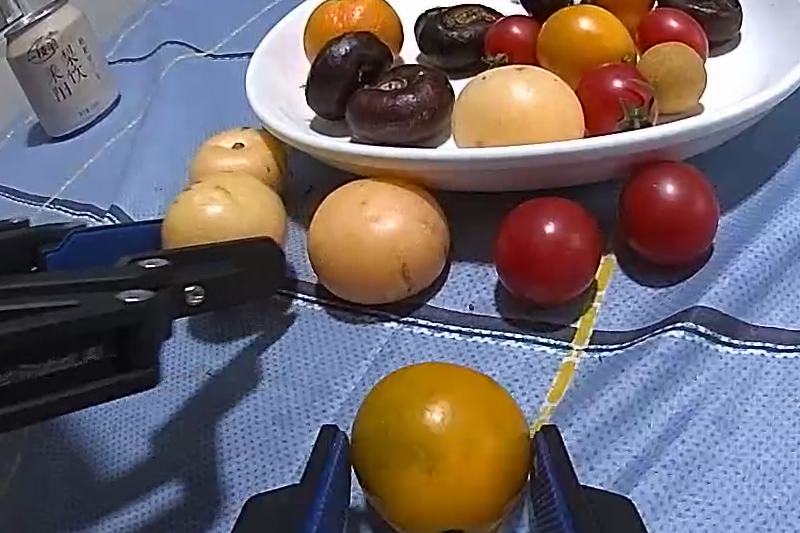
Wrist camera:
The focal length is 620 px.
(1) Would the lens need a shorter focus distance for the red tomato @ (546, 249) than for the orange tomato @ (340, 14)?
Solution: yes
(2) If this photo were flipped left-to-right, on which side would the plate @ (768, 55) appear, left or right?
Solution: left
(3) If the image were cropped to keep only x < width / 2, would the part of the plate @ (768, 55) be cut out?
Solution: yes
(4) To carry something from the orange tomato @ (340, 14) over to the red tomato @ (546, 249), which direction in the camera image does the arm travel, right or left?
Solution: right
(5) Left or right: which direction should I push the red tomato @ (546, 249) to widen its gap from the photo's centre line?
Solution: right
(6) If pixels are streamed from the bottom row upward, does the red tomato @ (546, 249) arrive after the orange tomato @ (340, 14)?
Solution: no
